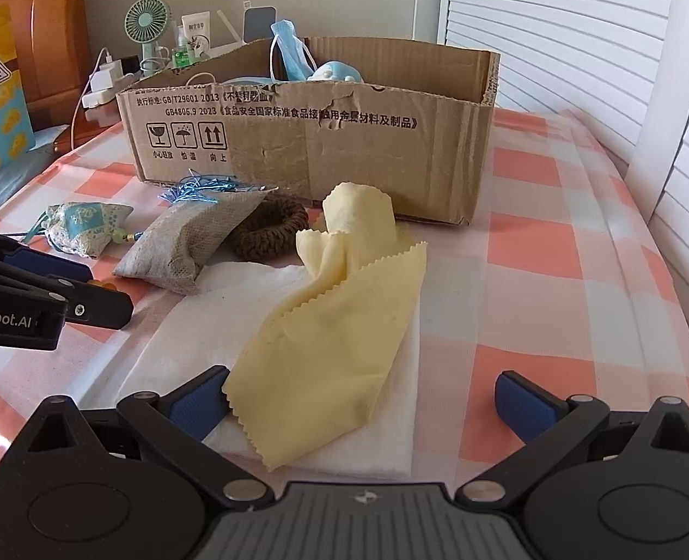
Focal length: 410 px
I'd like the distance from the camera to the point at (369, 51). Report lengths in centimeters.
The point at (369, 51) sits about 39 cm away.

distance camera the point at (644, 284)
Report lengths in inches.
Roughly 7 in.

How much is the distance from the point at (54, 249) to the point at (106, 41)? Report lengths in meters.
The distance is about 0.90 m.

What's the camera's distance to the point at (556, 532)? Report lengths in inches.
Its depth is about 2 in.

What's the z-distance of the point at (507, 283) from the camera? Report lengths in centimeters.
It's roughly 19 cm from the lens.

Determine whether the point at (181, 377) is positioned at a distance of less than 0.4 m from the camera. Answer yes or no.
yes

